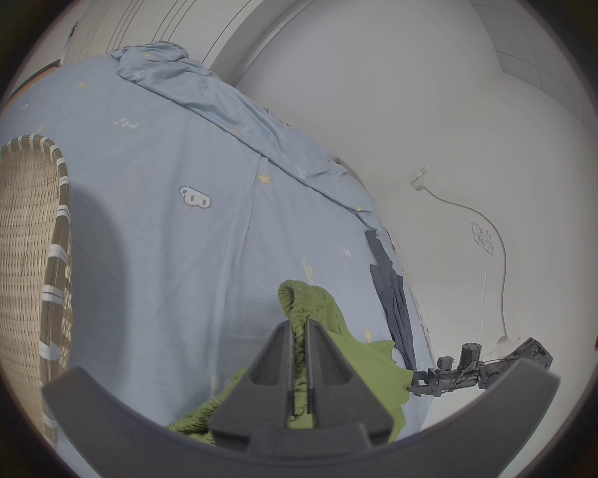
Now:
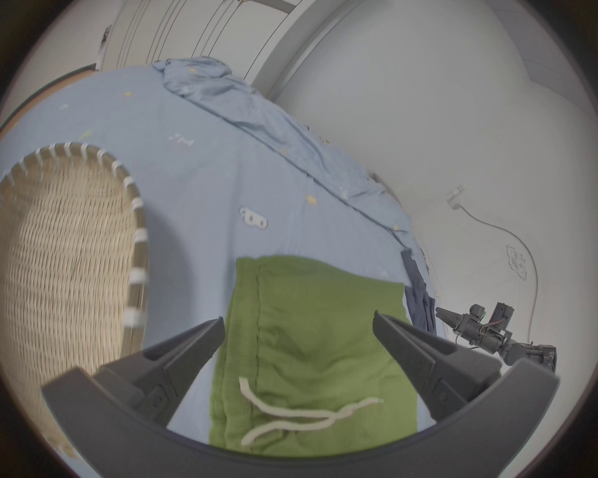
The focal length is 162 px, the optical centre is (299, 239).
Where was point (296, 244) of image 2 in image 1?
[243, 223]
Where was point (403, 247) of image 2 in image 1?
[367, 228]
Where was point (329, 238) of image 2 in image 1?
[283, 217]
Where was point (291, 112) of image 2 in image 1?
[253, 97]
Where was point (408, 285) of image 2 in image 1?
[374, 263]
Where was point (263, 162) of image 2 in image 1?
[212, 142]
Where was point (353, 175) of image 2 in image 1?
[312, 156]
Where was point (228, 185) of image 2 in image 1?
[170, 165]
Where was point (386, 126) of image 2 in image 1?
[349, 111]
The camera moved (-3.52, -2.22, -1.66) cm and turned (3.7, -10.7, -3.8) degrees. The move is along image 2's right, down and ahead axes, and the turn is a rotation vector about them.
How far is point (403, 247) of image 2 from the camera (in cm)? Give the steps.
Same point in image 1: (367, 228)
Lens distortion: too large to triangulate
Depth ≈ 73.7 cm
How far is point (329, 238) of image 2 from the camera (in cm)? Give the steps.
Same point in image 1: (283, 217)
Lens distortion: small
Without the rotation = (283, 217) rotated by (-3.7, 10.7, 3.8) degrees = (314, 228)
Shift in x = 314 - 329 = -15 px
Pixels from centre = 314 - 299 = 15 px
Depth = (focal length · move right - pixels from centre · move ahead) / shift = (162 · (-3.52) - 15 · (-1.66)) / (-15) = (-570.24 - (-24.9)) / (-15) = -545.34 / (-15) = 36.4 cm
